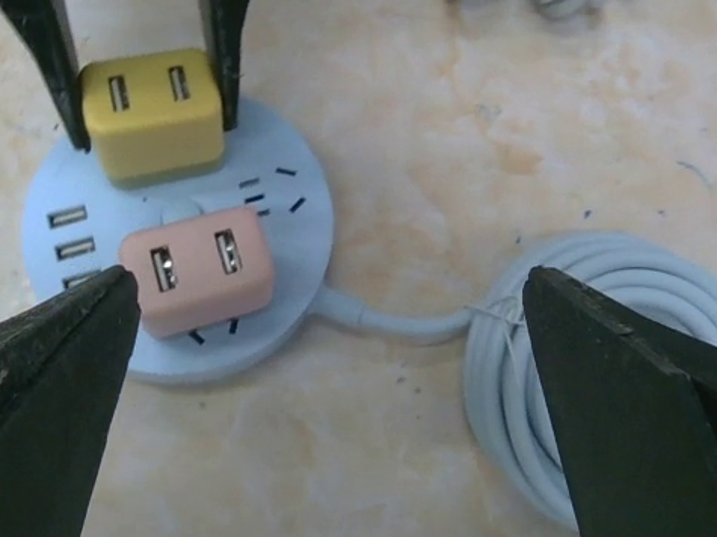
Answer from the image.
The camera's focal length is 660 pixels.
In this photo, which way should my eyes move to go from the yellow adapter to the white power strip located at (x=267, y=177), left or right?
A) left B) right
B) right
In this photo, which edge of the white power strip faces toward the yellow adapter: left or right?
A) right B) left
B) left
